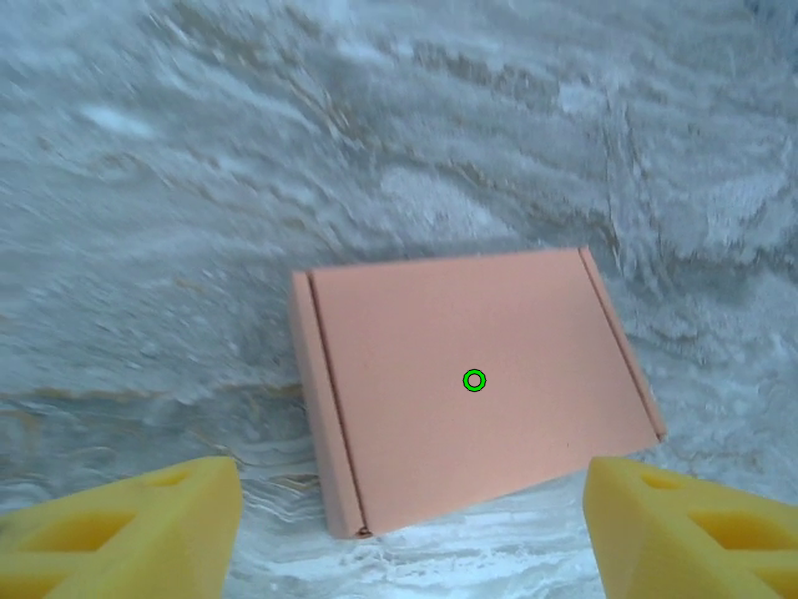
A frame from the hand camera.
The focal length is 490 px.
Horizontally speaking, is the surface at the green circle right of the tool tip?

yes

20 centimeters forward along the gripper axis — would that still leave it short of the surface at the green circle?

no

